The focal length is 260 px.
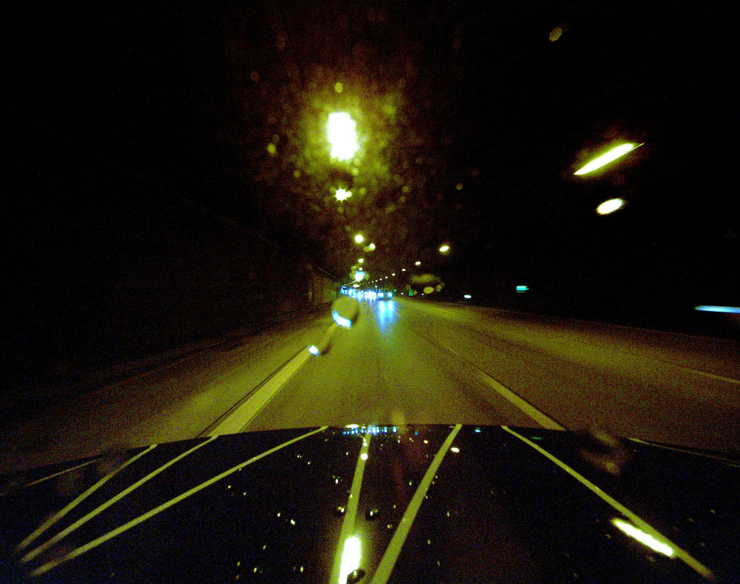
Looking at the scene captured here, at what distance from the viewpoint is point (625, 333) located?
8750mm

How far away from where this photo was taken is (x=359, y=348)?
25.5 ft

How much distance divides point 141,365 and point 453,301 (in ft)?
97.9

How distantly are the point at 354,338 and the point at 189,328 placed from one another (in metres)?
5.08

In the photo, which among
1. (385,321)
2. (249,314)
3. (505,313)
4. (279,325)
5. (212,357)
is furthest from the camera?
(505,313)

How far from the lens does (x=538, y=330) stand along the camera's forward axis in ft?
32.0

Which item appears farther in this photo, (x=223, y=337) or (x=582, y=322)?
(x=582, y=322)

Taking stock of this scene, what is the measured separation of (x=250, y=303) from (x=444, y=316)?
10852 mm

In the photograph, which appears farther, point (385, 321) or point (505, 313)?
point (505, 313)

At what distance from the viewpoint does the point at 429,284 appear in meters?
43.6

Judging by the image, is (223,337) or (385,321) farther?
(385,321)

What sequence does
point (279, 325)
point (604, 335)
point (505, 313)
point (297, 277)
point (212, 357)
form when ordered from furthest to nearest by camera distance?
point (297, 277) > point (505, 313) > point (279, 325) > point (604, 335) > point (212, 357)

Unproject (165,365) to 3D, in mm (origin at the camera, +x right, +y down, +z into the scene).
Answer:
(-4719, 1612, 5949)

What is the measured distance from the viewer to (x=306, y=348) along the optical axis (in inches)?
310

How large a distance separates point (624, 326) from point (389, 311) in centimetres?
1380

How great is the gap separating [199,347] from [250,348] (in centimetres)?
139

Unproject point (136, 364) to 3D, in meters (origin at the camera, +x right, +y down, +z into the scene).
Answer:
(-5.31, 1.58, 5.87)

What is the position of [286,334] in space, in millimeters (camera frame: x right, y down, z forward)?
(-3530, 1650, 10745)

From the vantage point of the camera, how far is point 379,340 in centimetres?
882

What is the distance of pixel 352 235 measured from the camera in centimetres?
1662

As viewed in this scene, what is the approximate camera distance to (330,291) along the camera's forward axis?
38.8 m

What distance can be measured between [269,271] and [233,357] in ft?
24.4

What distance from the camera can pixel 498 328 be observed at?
34.9 ft
